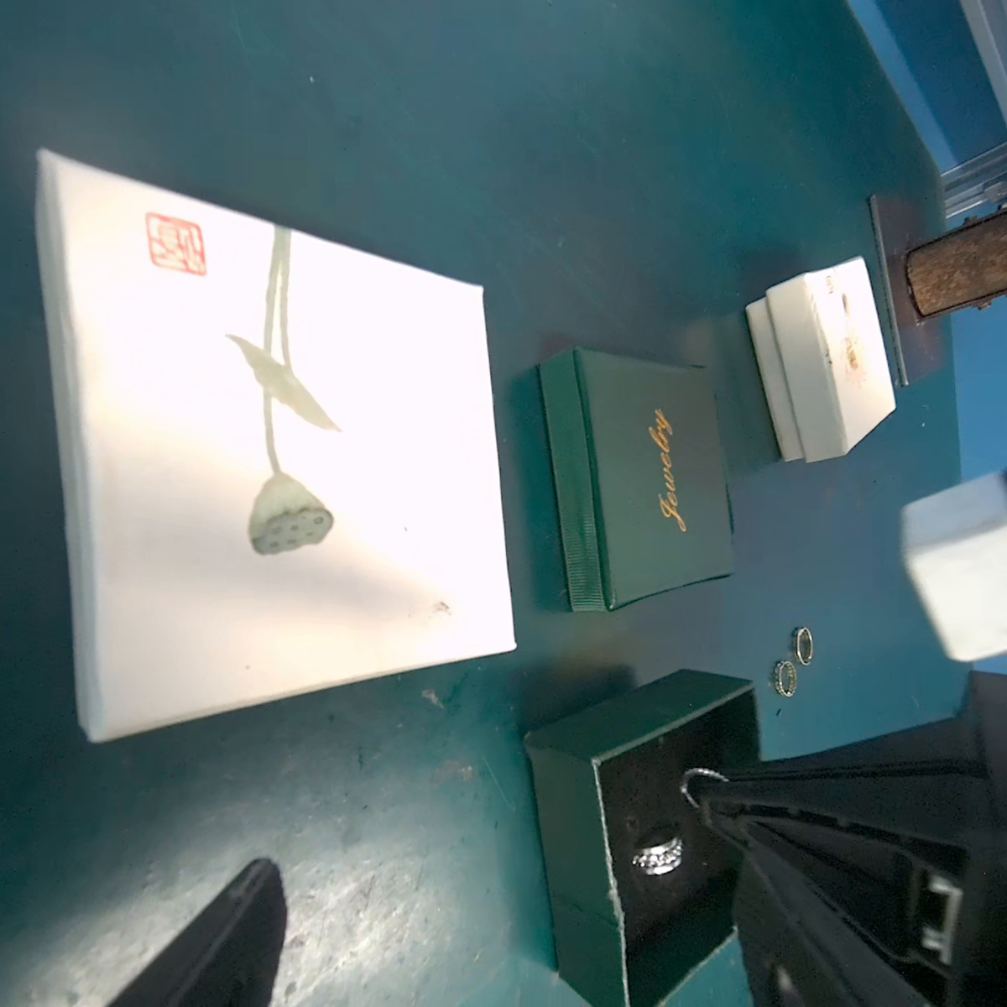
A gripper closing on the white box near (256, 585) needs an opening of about 3 inches.
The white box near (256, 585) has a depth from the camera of 4 inches.
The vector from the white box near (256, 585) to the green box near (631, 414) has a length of 6 inches.
